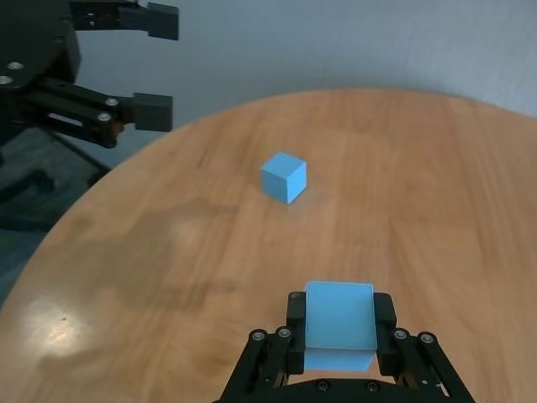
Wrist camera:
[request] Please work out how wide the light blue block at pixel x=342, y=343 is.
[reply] 0.027 m
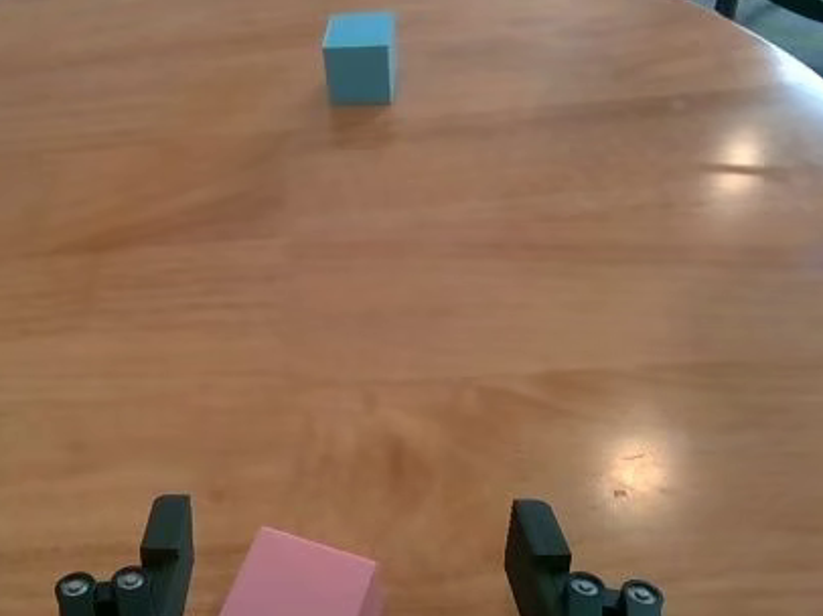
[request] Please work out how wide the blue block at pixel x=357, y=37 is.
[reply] 0.032 m
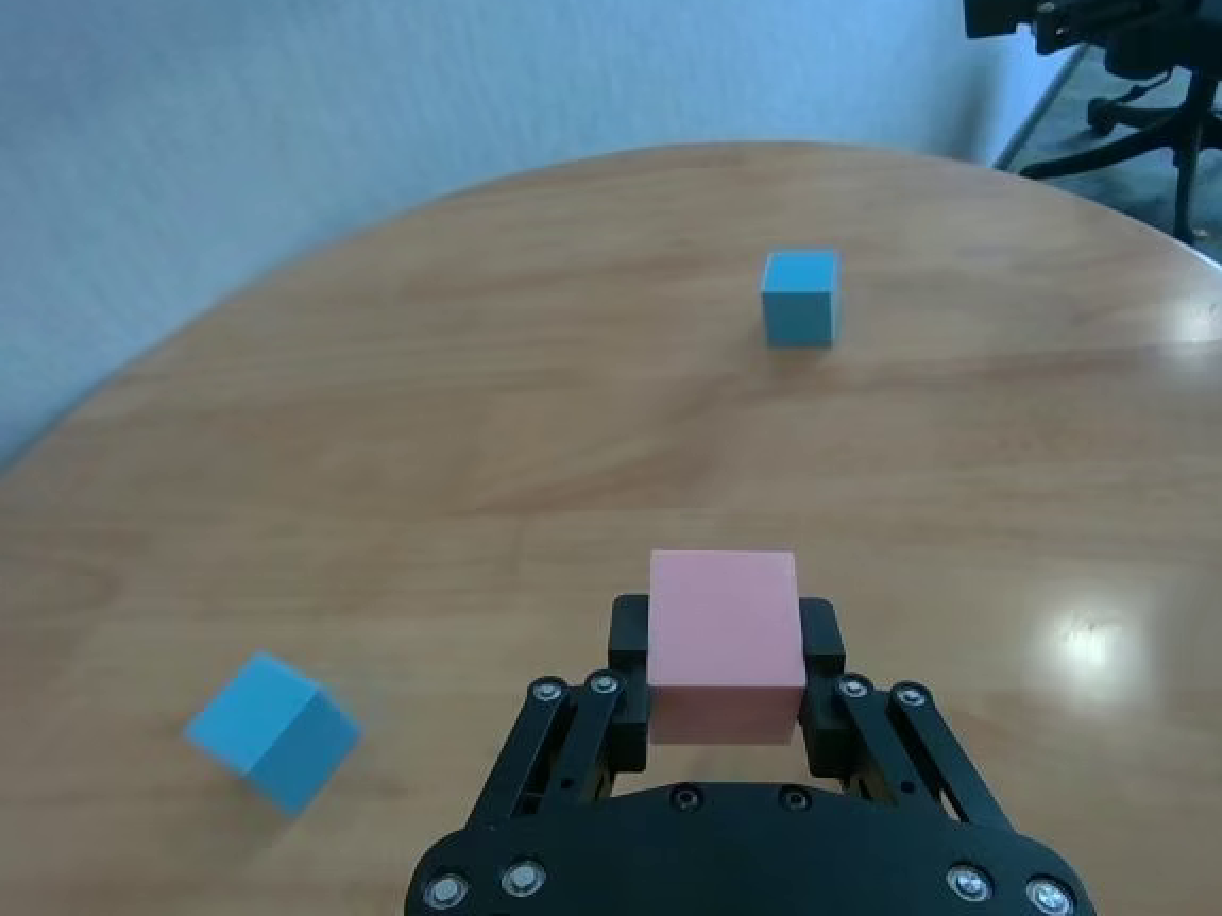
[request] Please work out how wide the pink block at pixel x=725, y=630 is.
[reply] 0.028 m
